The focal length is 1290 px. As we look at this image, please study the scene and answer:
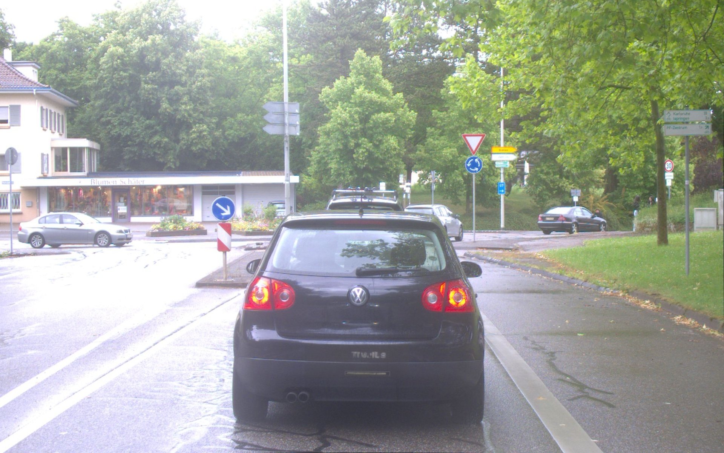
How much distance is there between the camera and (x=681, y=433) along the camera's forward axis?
8.97 metres

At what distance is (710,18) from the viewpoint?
85.5 ft

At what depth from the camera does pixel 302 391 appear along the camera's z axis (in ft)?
26.9

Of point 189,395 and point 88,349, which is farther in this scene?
point 88,349

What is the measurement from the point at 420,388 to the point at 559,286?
54.8ft

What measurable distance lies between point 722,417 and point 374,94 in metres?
69.6

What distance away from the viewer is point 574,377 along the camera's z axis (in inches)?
466

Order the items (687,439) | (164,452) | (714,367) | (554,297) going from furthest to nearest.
(554,297), (714,367), (687,439), (164,452)

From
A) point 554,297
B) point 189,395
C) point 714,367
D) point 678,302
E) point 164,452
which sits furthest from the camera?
point 554,297

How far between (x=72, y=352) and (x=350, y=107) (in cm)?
6515

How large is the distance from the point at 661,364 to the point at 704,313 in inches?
196

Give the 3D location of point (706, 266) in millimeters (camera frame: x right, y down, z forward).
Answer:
(6622, 844, 24694)

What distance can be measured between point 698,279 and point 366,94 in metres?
58.4

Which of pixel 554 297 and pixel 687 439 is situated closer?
pixel 687 439

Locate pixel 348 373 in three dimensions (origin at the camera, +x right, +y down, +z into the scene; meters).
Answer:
(-0.07, 0.95, 8.18)

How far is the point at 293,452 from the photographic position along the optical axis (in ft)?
26.2

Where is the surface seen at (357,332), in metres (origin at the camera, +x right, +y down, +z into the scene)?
(-0.01, 0.70, 8.18)

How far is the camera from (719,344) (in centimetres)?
1494

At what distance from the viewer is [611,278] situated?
24.6m

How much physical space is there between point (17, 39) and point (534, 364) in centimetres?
2498

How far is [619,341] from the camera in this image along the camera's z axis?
15183mm

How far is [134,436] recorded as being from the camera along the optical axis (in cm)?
851
